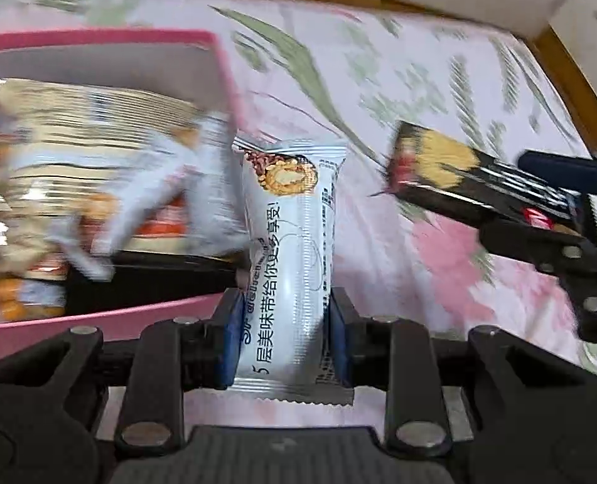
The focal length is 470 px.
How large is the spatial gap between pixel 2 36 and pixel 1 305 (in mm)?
185

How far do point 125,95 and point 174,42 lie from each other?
55 millimetres

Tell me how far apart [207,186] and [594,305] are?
0.769ft

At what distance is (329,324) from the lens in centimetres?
14.1

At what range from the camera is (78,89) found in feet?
0.947

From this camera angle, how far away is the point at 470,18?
158.0 centimetres

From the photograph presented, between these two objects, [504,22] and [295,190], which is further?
[504,22]

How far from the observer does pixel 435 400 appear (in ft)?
0.240

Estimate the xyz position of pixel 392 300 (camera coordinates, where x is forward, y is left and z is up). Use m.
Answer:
(0.399, -0.081, -0.051)

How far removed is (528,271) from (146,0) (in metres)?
0.531

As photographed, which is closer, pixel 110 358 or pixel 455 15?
pixel 110 358

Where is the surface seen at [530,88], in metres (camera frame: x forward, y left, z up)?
(0.643, -0.368, 0.231)

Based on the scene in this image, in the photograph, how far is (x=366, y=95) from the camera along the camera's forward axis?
0.500 metres

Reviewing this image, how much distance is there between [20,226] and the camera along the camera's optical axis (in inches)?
9.71

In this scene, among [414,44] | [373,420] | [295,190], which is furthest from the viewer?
[414,44]

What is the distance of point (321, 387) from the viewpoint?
138 mm

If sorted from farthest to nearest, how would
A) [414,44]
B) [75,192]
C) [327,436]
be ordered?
[414,44] → [75,192] → [327,436]

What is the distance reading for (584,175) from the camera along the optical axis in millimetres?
213

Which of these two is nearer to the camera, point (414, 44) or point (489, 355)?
point (489, 355)

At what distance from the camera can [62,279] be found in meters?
0.264

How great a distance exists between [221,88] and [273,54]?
0.189m

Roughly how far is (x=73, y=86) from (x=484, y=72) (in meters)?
0.559

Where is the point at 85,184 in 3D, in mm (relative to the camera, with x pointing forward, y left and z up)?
(272, 134, 34)
